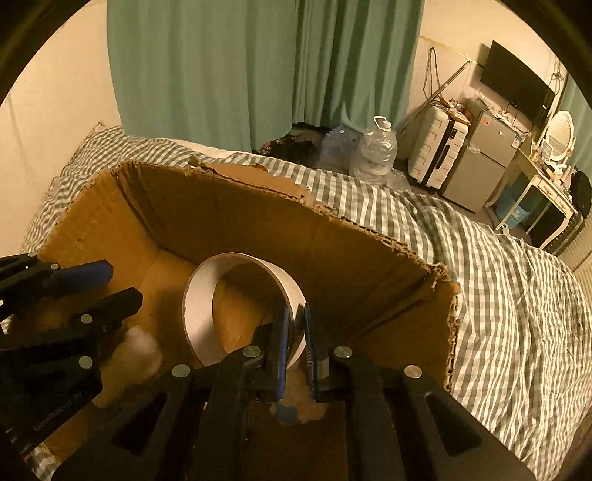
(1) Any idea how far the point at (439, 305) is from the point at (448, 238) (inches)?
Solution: 9.6 in
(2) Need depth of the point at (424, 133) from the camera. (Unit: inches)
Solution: 49.6 in
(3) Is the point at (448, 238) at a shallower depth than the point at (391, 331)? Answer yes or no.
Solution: No
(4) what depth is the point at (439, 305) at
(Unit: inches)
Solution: 4.4 in
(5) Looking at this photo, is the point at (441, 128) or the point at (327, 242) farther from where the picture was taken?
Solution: The point at (441, 128)
